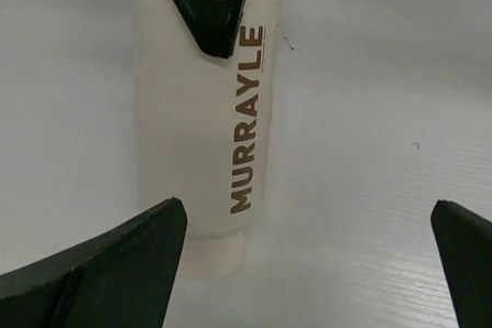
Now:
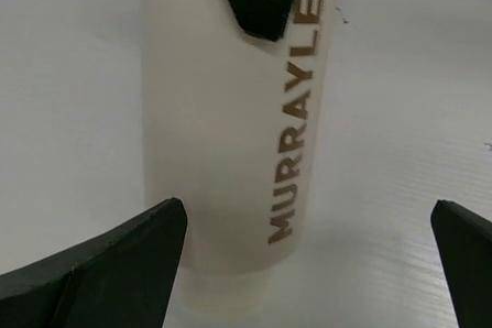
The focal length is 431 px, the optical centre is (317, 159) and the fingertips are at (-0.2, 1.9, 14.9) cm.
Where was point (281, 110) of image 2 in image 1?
[234, 109]
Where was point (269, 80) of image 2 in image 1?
[223, 88]
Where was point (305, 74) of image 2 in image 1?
[252, 82]
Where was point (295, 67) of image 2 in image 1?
[243, 77]
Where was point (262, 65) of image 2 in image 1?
[217, 76]
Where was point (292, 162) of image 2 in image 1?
[246, 149]
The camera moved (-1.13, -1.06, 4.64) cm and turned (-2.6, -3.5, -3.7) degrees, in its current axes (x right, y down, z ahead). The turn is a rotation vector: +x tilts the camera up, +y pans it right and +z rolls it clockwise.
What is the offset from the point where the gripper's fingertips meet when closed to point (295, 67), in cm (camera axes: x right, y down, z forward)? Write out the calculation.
Match in image 1: (243, 77)
Lens distortion: small
With the camera's turn undone = (243, 77) rotated by (2.6, 3.5, 3.7) degrees = (275, 54)
Parallax in x = 275 − 295 = -20 px
Pixels from centre = 275 − 317 = -42 px
Depth = (focal length × move right − pixels from centre × move ahead) / parallax = (431 × (-1.13) − (-42) × 4.64) / (-20) = (-487.03 − (-194.88)) / (-20) = -292.15 / (-20) = 14.6 cm
Right of the camera = (x − centre x) × depth / focal length = (295 − 317) × 14.6 / 431 = -0.7 cm
Down from the camera = (y − centre y) × depth / focal length = (67 − 159) × 14.6 / 431 = -3.1 cm
Offset = (right, down, depth) − fingertips = (-0.7, -3.1, 14.6) − (-0.2, 1.9, 14.9) = (-0.5, -5.0, -0.3) cm
Between the fingers? no
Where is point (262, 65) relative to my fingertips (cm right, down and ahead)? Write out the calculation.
Match in image 1: (217, 76)
Lens distortion: too large to triangulate
Depth ≈ 13.3 cm
Right of the camera = (x − centre x) × depth / focal length = (262 − 317) × 13.3 / 431 = -1.7 cm
Down from the camera = (y − centre y) × depth / focal length = (65 − 159) × 13.3 / 431 = -2.9 cm
Offset = (right, down, depth) − fingertips = (-1.7, -2.9, 13.3) − (-0.2, 1.9, 14.9) = (-1.5, -4.8, -1.6) cm
Between the fingers? no
